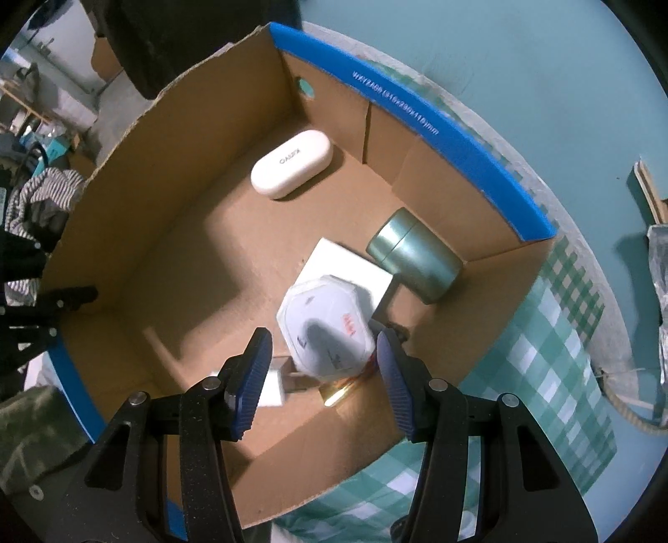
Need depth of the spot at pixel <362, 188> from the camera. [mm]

Approximately 208 millimeters

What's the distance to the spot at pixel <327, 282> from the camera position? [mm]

Approximately 152 millimeters

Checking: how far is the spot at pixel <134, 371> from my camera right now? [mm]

Approximately 189 millimeters

